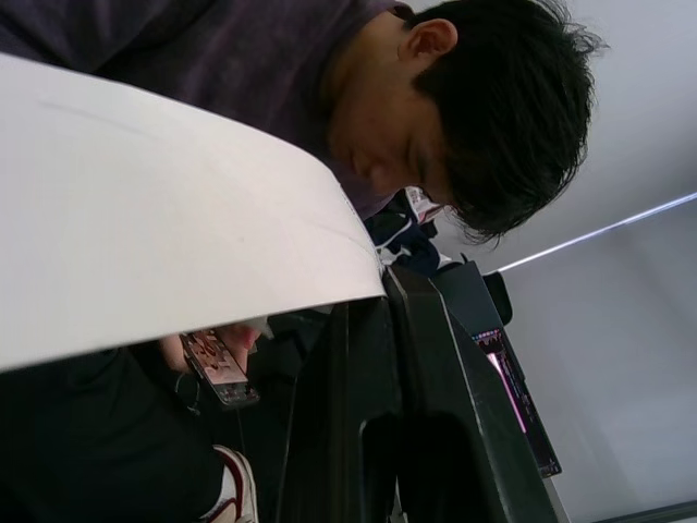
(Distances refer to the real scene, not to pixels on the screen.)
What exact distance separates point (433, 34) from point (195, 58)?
0.227 m

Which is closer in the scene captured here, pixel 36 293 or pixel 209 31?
pixel 36 293

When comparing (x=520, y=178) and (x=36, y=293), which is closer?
(x=36, y=293)

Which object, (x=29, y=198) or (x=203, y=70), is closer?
(x=29, y=198)

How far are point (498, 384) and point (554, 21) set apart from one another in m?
0.407

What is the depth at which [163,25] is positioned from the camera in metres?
0.380

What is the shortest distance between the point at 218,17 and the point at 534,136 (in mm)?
303

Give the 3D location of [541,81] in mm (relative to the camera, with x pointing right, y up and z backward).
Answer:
(165, 149, -353)

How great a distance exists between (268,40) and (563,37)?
27.1cm

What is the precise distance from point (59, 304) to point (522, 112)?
0.376 meters

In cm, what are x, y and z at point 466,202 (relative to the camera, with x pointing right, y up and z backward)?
(11.3, 5.4, -39.2)

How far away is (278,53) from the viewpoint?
0.437 m

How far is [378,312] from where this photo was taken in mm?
73

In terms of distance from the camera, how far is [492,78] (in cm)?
36.4

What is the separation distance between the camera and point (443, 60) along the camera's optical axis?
392mm

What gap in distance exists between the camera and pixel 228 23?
15.73 inches

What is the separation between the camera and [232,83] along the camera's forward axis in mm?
439

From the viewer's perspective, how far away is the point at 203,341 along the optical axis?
19.55 inches

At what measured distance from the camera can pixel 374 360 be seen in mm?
64

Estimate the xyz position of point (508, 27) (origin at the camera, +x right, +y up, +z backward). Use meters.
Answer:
(0.144, 0.203, -0.371)

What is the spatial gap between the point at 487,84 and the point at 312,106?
0.201 meters
